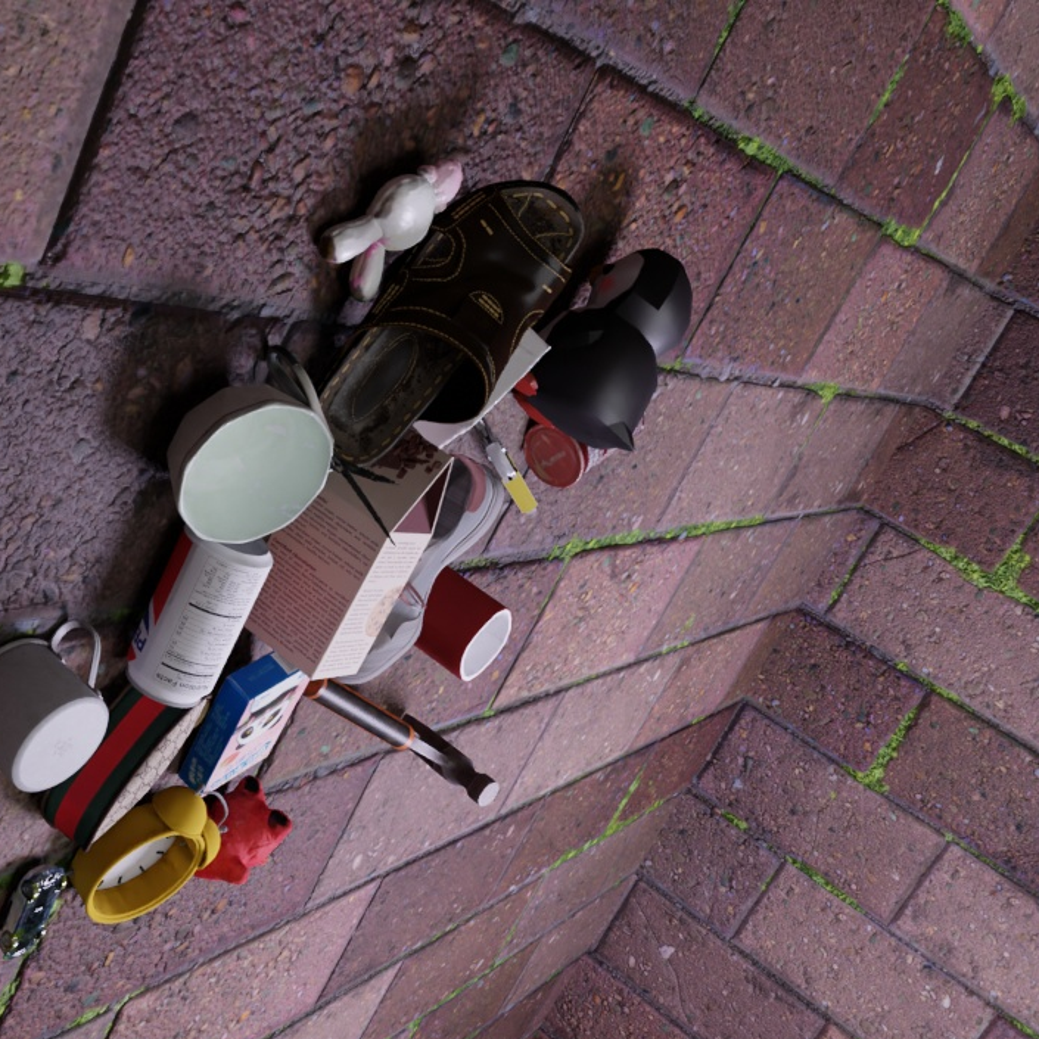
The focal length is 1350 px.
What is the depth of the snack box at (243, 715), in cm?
117.2
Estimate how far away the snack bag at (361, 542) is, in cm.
109.7
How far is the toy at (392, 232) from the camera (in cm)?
95.3
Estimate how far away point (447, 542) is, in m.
1.141
